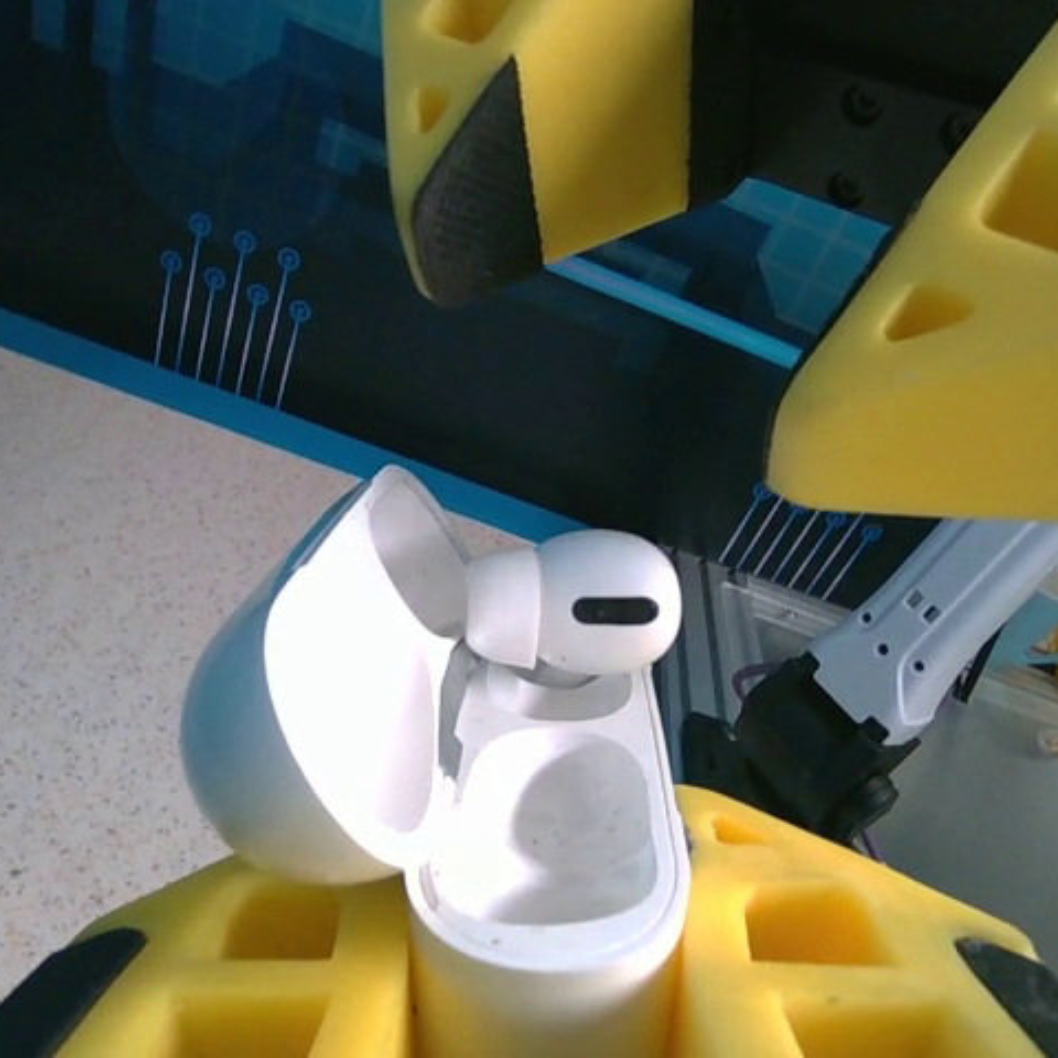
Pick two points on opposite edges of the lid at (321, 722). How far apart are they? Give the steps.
Actual size ~ 3.1 cm
Endpoints: (302, 877), (349, 497)
Size in pixels = sqrt((349 - 302)**2 + (877 - 497)**2) = 383 px
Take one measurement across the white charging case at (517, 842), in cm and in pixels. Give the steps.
Actual size ~ 4.2 cm
Endpoints: (272, 577), (669, 1006)
Size in pixels = sqrt((669 - 272)**2 + (1006 - 577)**2) = 585 px
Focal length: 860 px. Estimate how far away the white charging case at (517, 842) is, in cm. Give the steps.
Distance = focal length * actual size / size in pixels = 860 * 4.2 / 585 = 6.2 cm
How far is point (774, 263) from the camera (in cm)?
65.1
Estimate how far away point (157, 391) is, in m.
0.718
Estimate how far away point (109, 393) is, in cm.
68.0
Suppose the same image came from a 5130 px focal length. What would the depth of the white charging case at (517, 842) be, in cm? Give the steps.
Distance = focal length * actual size / size in pixels = 5130 * 4.2 / 585 = 36.8 cm
